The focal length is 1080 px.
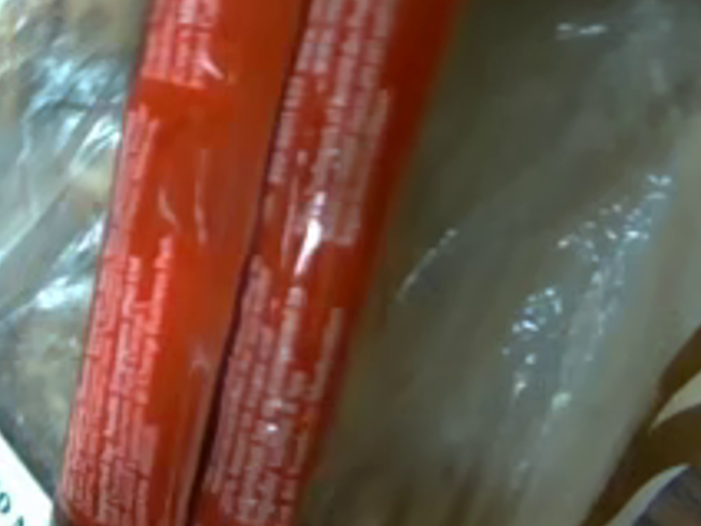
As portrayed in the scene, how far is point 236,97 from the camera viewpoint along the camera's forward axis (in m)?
0.074

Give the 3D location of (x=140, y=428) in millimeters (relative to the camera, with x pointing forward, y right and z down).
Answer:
(77, -15, 12)

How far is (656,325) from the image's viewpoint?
94mm

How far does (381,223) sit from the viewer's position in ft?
0.252

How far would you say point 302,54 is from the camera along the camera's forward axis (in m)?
0.074

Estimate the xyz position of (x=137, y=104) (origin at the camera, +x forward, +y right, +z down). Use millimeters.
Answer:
(77, -16, -12)

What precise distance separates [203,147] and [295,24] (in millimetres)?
11

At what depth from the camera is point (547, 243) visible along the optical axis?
0.091 meters

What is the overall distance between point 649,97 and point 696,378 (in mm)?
26

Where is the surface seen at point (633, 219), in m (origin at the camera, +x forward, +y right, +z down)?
(0.091, 0.022, -0.004)

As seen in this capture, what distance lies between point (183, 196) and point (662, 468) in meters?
0.057

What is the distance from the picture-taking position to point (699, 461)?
0.113 metres

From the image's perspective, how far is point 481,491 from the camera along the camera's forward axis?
0.095m

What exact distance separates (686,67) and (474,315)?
0.026m

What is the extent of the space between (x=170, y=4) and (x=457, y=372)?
0.039 m

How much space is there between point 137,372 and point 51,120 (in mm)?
29

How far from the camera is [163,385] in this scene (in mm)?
76

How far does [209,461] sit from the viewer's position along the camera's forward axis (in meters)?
0.077
